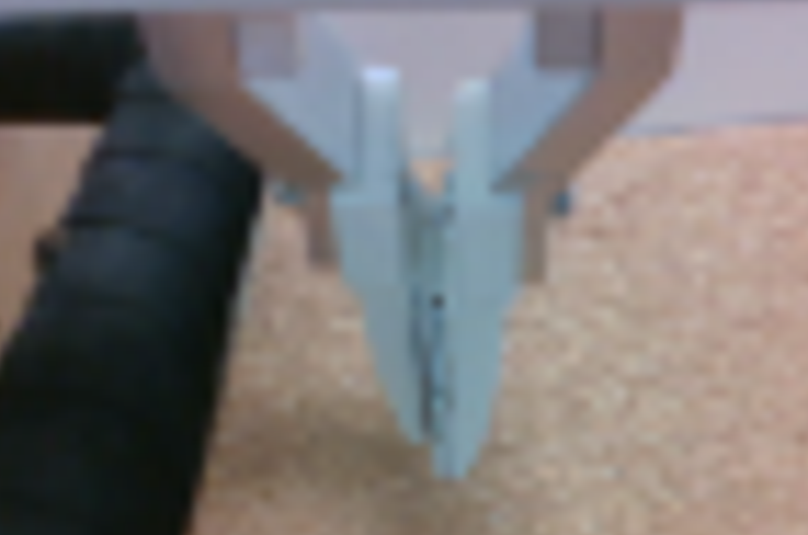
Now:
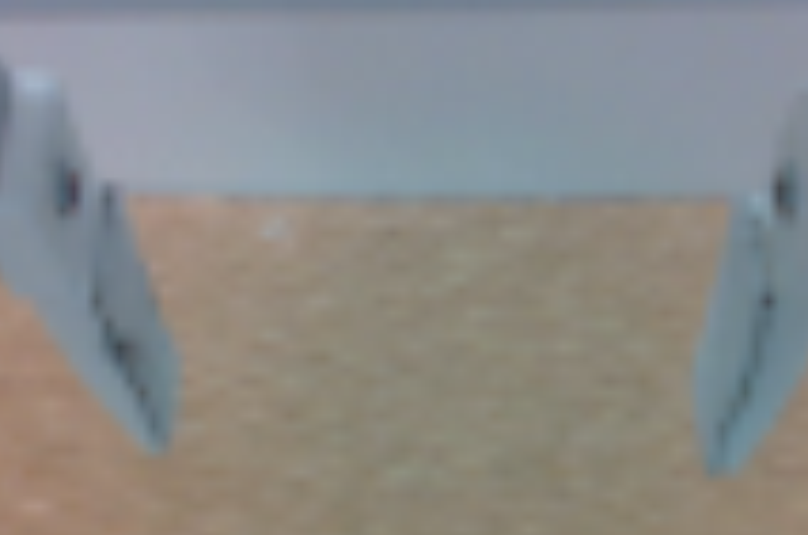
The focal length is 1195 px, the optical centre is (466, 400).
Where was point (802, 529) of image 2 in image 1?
out of view
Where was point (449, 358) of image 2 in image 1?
out of view
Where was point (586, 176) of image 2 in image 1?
out of view
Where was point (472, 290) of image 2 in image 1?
out of view
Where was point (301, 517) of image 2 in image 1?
out of view
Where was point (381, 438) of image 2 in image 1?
out of view
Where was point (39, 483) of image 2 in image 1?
out of view
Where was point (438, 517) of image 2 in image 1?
out of view
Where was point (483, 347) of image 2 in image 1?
out of view
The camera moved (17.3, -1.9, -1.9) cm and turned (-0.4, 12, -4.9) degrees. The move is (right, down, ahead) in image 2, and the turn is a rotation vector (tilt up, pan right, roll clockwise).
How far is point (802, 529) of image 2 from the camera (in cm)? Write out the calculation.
Match in image 1: out of view, so can't triangulate
Estimated depth ≈ 38.8 cm
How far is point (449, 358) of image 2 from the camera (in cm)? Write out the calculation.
Match in image 1: out of view, so can't triangulate
Estimated depth ≈ 43.5 cm
